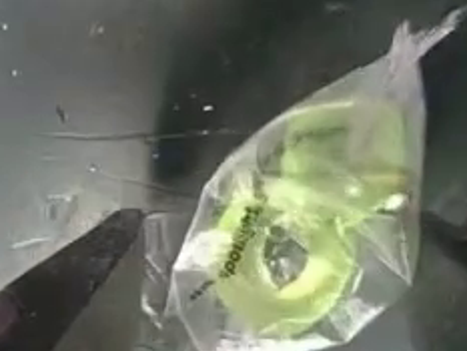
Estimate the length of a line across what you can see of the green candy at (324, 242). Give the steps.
Actual span ≈ 3.5 cm
Edge pixels: (249, 138), (378, 315)
Span in the image = sqrt((378 - 249)^2 + (315 - 138)^2) = 219 px
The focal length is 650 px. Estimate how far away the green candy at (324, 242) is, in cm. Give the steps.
Depth = focal length * actual span / span in the image = 650 * 3.5 / 219 = 10.4 cm
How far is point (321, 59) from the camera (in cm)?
10.7
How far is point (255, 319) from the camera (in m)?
0.106
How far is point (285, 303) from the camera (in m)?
0.104
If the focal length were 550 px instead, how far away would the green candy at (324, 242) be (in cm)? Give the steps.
Depth = focal length * actual span / span in the image = 550 * 3.5 / 219 = 8.8 cm
